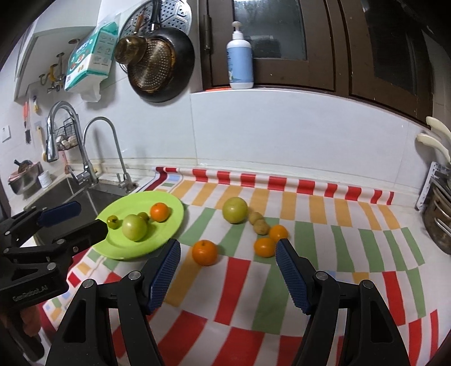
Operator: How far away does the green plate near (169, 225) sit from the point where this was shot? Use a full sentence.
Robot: The green plate near (169, 225) sits 31.5 centimetres from the camera.
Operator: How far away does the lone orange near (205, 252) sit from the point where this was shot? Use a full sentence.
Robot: The lone orange near (205, 252) sits 24.1 centimetres from the camera.
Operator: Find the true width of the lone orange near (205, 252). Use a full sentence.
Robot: In reality, the lone orange near (205, 252) is 4.0 centimetres wide.
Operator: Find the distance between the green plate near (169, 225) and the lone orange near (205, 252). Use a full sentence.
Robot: The real-world distance between the green plate near (169, 225) and the lone orange near (205, 252) is approximately 11.1 centimetres.
